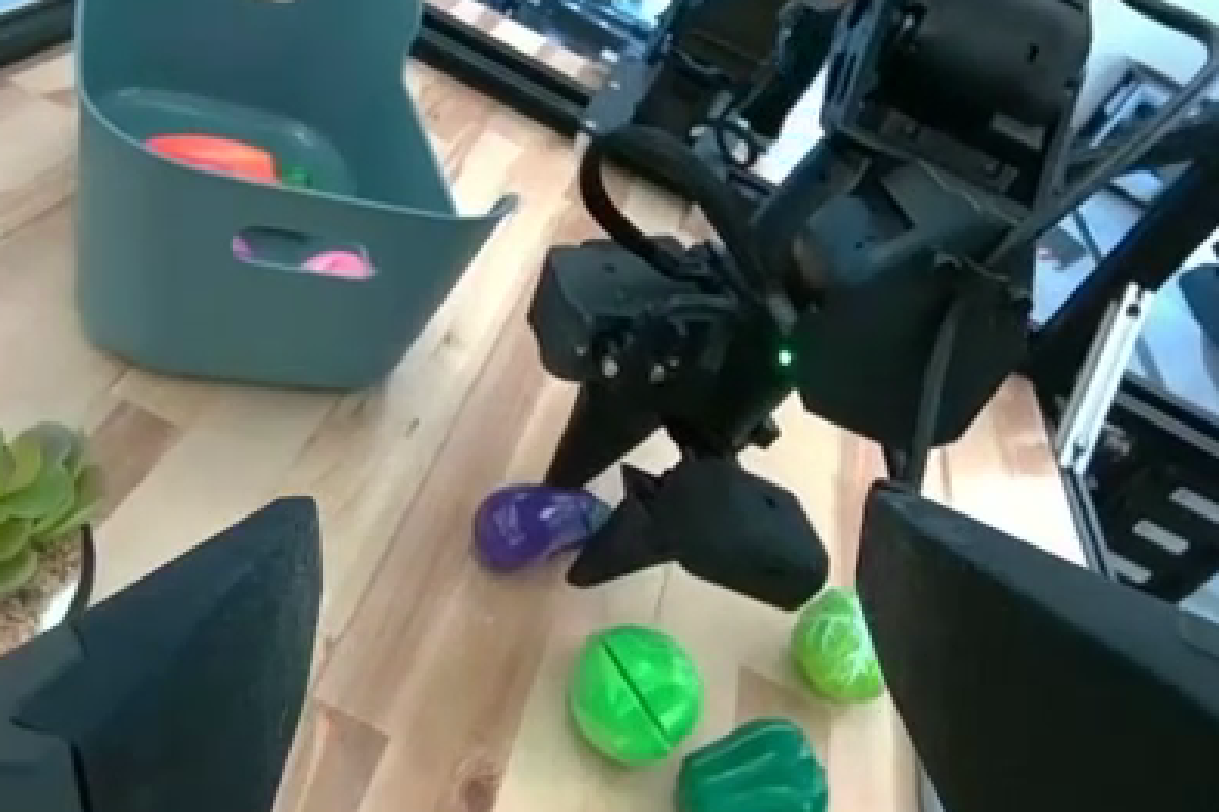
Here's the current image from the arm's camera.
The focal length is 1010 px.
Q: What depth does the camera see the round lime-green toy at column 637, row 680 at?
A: Approximately 369 mm.
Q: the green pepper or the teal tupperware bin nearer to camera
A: The green pepper.
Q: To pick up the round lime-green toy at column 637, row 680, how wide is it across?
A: Approximately 50 mm.
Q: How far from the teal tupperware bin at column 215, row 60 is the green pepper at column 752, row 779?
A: Approximately 486 mm.
